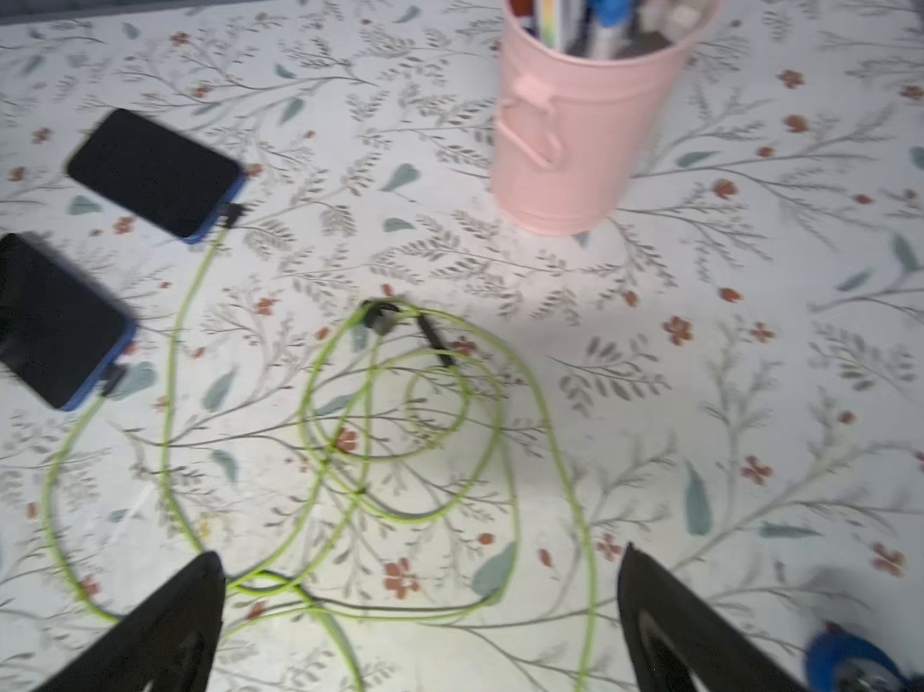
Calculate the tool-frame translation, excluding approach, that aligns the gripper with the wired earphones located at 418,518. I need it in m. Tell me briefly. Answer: It's 0.006 metres left and 0.086 metres down.
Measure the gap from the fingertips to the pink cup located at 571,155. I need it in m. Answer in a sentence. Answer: The Euclidean distance from the gripper fingertips to the pink cup located at 571,155 is 0.191 metres.
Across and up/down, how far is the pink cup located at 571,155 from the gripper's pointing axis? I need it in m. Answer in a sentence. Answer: It's 0.071 metres right and 0.080 metres up in the gripper's frame.
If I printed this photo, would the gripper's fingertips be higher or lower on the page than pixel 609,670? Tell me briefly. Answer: The gripper's fingertips are higher in the photo.
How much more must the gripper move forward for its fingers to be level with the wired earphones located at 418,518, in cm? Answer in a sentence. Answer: The along-axis distance from the fingertips to the wired earphones located at 418,518 works out to 9.4 centimetres.
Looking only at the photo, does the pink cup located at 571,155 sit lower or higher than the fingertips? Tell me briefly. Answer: In the photo, the pink cup located at 571,155 appears higher than the fingertips.
